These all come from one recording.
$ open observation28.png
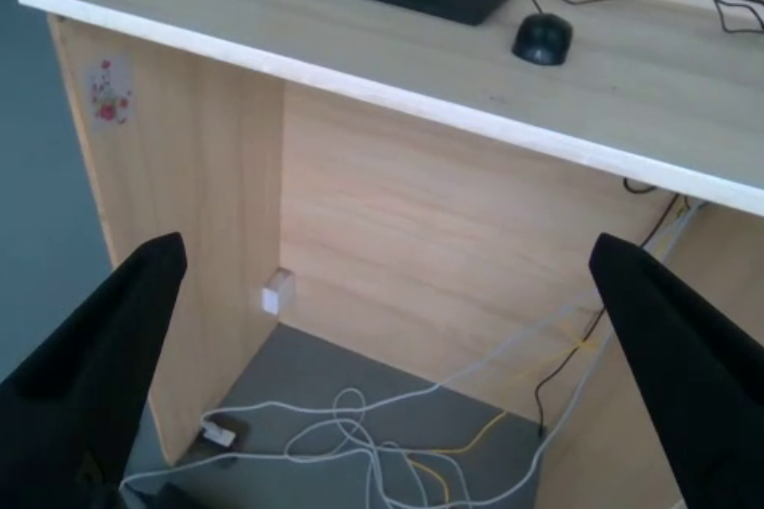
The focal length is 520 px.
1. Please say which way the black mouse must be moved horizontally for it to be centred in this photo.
left
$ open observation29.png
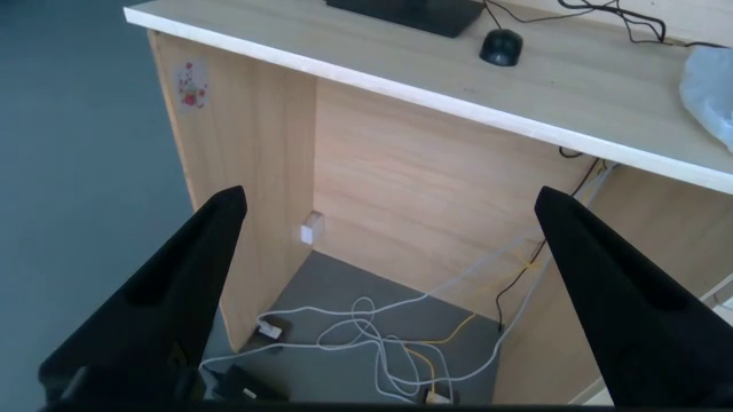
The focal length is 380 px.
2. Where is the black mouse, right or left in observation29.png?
right
